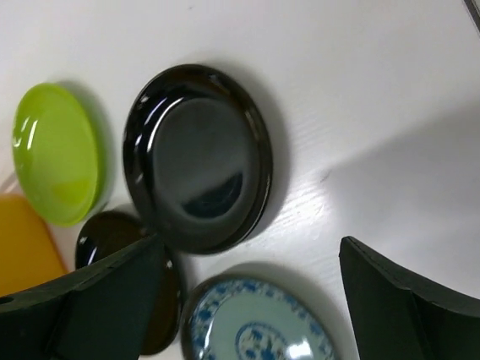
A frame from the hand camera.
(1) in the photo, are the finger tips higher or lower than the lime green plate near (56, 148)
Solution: In the photo, the finger tips appear lower than the lime green plate near (56, 148).
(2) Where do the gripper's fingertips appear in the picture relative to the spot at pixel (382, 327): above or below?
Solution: The gripper's fingertips appear above the spot at pixel (382, 327) in the picture.
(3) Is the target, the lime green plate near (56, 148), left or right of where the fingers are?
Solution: Left.
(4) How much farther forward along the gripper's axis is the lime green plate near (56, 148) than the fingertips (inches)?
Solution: The lime green plate near (56, 148) is 7.7 inches ahead.
